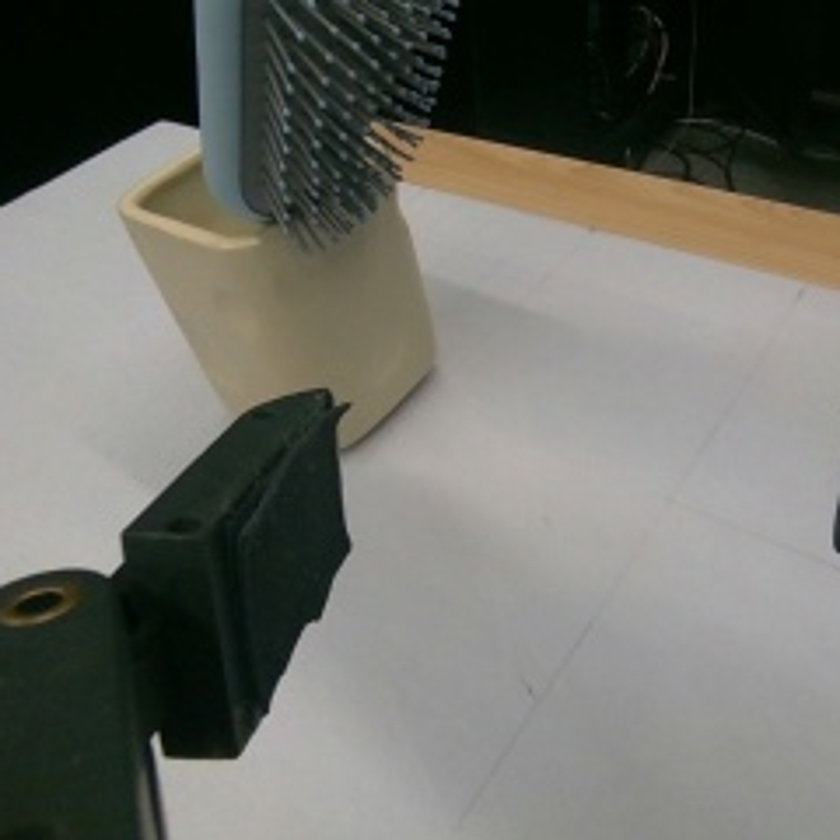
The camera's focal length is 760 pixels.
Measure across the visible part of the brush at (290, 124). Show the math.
Physical span ≈ 6.6 cm
Opposite edges: (201, 124), (425, 124)
Span in pixels = 425 − 201 = 224 px
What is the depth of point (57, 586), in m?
0.067
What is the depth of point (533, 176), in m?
0.515
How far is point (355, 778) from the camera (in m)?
0.227
